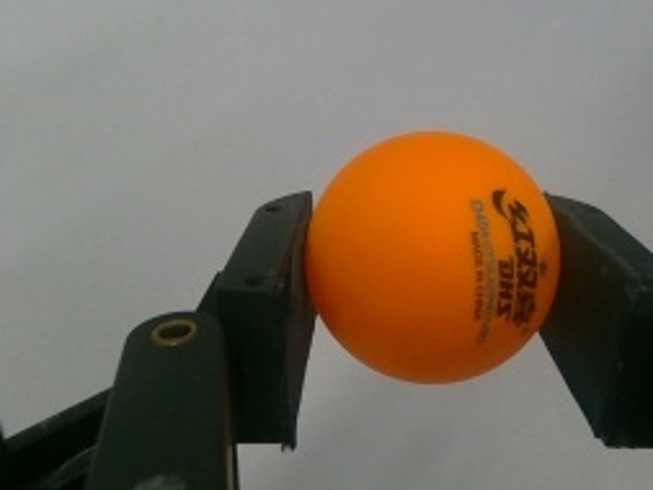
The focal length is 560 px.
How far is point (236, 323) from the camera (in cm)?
7.6
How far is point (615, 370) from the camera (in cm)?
7.7
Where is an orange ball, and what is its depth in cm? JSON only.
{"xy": [432, 243], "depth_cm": 8.2}
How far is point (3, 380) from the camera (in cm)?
16.8
